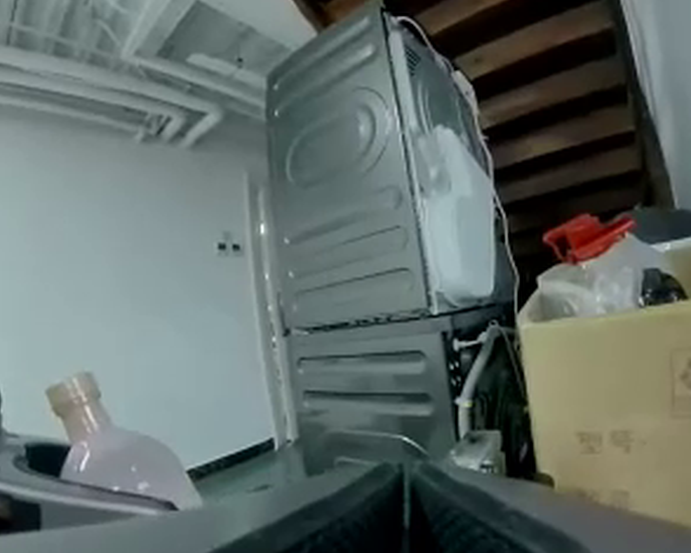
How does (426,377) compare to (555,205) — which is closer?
(426,377)

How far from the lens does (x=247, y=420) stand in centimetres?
238.5

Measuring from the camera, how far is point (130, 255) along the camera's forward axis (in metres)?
2.059

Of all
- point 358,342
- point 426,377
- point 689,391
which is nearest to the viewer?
point 689,391

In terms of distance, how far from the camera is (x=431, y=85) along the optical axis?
2.866ft

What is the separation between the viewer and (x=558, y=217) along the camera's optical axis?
2036 millimetres

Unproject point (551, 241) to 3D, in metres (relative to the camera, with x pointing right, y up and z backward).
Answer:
(0.400, 0.072, -0.620)

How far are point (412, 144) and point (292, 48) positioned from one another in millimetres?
1483

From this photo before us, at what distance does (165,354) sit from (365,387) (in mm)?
1735

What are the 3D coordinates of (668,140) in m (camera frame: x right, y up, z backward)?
(1.672, 0.752, -1.347)

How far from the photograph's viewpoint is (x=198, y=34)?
182.7 centimetres

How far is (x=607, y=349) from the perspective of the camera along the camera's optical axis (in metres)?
0.266

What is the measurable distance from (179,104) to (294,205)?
156.3 centimetres

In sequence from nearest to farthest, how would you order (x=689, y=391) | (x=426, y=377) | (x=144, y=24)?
(x=689, y=391), (x=426, y=377), (x=144, y=24)

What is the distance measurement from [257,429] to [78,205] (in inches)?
71.96

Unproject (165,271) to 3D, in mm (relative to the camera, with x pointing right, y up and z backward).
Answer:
(-1145, 33, -2200)

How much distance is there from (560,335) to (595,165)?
1980mm

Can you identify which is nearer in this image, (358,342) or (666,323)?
(666,323)

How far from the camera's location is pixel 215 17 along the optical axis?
1739 millimetres

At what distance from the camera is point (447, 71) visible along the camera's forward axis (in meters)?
0.986

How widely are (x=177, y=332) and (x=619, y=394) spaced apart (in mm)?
2338

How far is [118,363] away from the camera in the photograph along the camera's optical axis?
1890 mm
